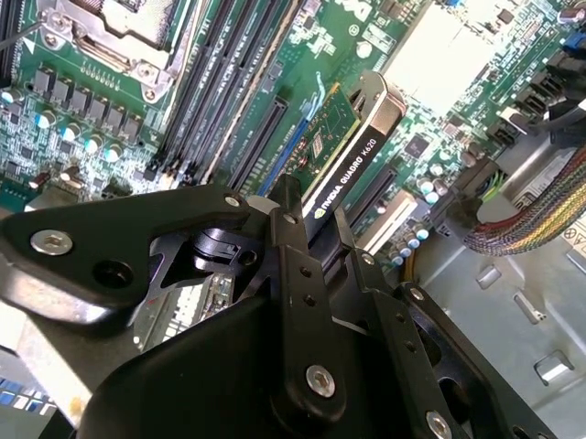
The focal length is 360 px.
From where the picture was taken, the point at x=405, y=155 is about 23cm away.
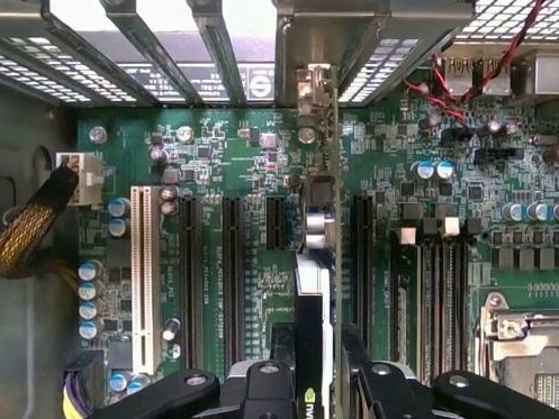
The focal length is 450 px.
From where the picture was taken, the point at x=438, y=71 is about 18cm away.
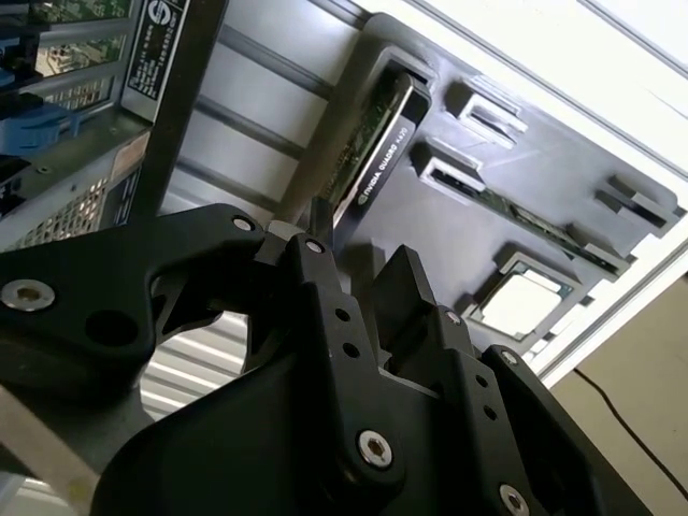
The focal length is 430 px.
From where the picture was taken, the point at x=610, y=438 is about 164cm away.
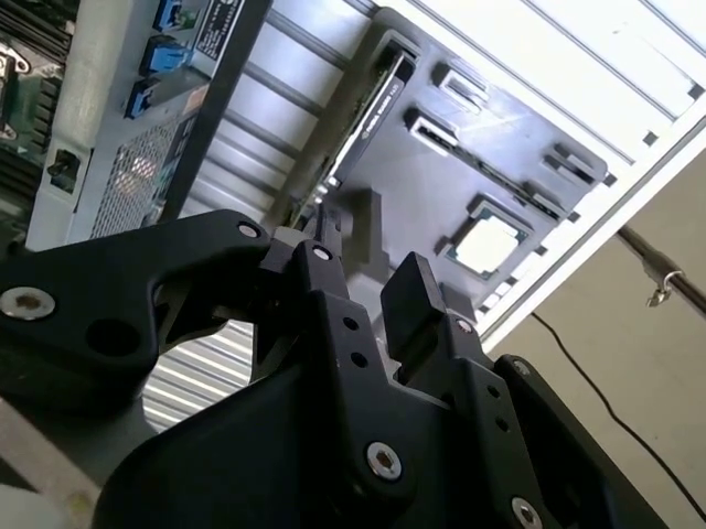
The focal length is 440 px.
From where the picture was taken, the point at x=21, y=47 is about 30cm away.
